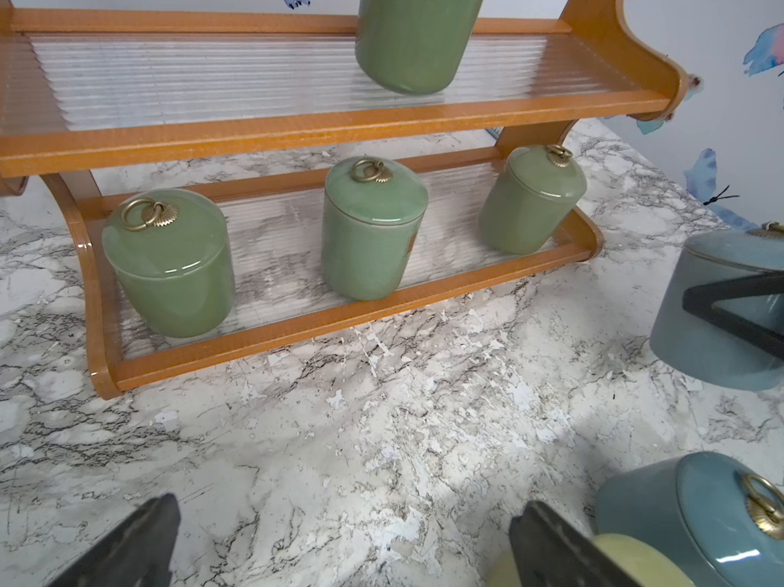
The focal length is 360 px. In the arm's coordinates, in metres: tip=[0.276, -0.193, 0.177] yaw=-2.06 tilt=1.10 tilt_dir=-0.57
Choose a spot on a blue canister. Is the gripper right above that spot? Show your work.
Blue canister: pixel (696, 505)
Spot straight below the gripper: (303, 557)
Error right in the picture ≈ 0.219 m
Error up in the picture ≈ 0.020 m
Picture right, in the arm's axes = (cos(yaw), sin(yaw)) = (cos(-2.06), sin(-2.06)) = (-0.470, -0.883)
Picture up, in the arm's axes = (-sin(yaw), cos(yaw)) = (0.883, -0.470)
Move = error right × picture right + error up × picture up = 0.219 × (-0.470, -0.883) + 0.020 × (0.883, -0.470) = (-0.085, -0.203) m
New position = tip + move = (0.276, -0.193) + (-0.085, -0.203) = (0.191, -0.396) m
Length of the move = √((-0.085)² + (-0.203)²) = 0.220 m
Lined up (within 0.02 m)? 0.220 ≥ 0.02, so no
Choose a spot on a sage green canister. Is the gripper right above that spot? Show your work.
Sage green canister: pixel (540, 186)
Spot straight below the gripper: (303, 557)
Error right in the picture ≈ 0.187 m
Error up in the picture ≈ 0.254 m
Picture right, in the arm's axes = (cos(yaw), sin(yaw)) = (cos(-2.06), sin(-2.06)) = (-0.470, -0.883)
Picture up, in the arm's axes = (-sin(yaw), cos(yaw)) = (0.883, -0.470)
Move = error right × picture right + error up × picture up = 0.187 × (-0.470, -0.883) + 0.254 × (0.883, -0.470) = (0.136, -0.285) m
New position = tip + move = (0.276, -0.193) + (0.136, -0.285) = (0.412, -0.478) m
Length of the move = √(0.136² + (-0.285)²) = 0.316 m
Lined up (within 0.02 m)? 0.316 ≥ 0.02, so no
